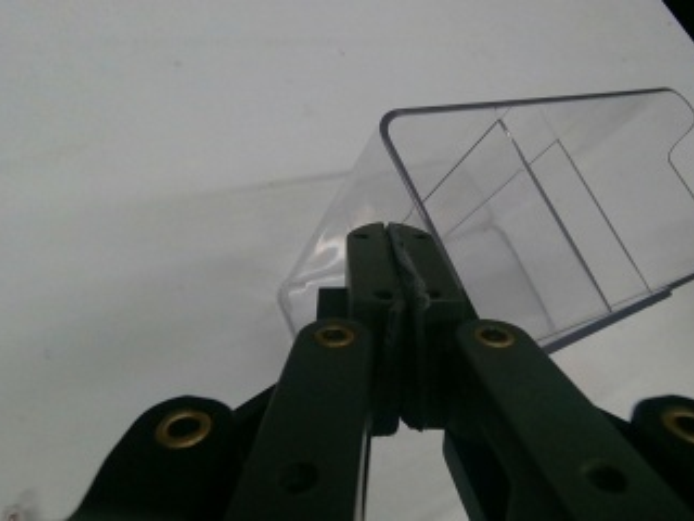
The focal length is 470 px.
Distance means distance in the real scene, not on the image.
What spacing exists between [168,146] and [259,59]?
7.1 cm

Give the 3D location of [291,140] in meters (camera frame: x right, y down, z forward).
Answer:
(-0.026, -0.056, 0.221)

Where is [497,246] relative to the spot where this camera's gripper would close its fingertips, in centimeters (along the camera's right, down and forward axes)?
(6.4, -0.9, 12.2)

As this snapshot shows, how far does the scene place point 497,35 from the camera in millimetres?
319

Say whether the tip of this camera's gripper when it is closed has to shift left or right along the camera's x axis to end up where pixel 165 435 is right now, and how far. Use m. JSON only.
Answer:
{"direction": "left", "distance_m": 0.034}

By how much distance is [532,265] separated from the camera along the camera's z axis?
232mm

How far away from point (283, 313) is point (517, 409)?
13.5cm

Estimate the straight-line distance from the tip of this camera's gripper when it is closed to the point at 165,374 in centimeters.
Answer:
9.7

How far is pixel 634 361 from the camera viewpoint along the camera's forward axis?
24.0 centimetres

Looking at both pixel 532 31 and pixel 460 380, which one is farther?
pixel 532 31

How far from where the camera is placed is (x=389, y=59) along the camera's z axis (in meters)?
0.269

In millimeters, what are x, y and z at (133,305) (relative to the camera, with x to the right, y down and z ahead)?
(-76, 16, 168)

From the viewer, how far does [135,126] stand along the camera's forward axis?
0.645ft

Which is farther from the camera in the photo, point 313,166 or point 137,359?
point 313,166

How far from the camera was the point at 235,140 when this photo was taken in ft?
0.691

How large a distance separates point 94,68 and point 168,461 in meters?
0.200

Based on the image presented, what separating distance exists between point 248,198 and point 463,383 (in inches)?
5.84

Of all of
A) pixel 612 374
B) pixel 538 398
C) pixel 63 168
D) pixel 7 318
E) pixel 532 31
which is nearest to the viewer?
pixel 538 398

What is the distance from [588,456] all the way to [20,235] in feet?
0.602

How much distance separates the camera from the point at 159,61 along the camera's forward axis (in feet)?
0.701

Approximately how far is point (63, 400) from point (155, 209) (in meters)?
0.075

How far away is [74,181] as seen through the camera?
17.9cm

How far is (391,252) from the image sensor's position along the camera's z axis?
0.330ft

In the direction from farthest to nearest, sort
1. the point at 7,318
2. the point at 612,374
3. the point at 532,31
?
1. the point at 532,31
2. the point at 612,374
3. the point at 7,318

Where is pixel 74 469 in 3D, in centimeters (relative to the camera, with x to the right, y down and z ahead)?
(-8.3, 6.4, 14.3)

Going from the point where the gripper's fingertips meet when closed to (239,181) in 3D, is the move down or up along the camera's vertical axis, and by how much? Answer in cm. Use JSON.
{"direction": "up", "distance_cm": 3.6}

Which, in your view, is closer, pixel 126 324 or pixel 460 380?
pixel 460 380
